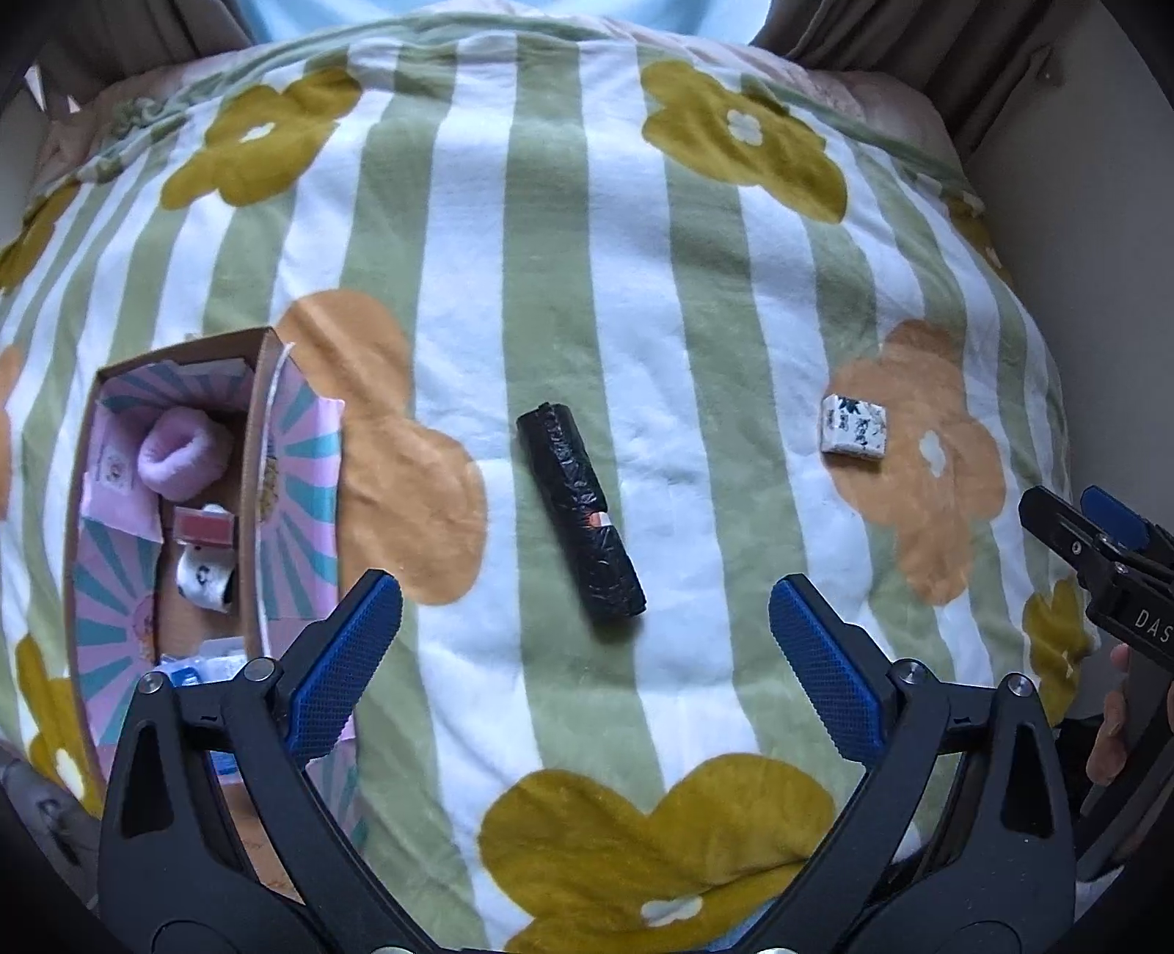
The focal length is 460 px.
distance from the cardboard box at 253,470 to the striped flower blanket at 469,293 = 20 centimeters
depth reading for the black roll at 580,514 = 27 centimeters
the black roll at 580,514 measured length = 14 centimeters
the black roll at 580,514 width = 4 centimeters
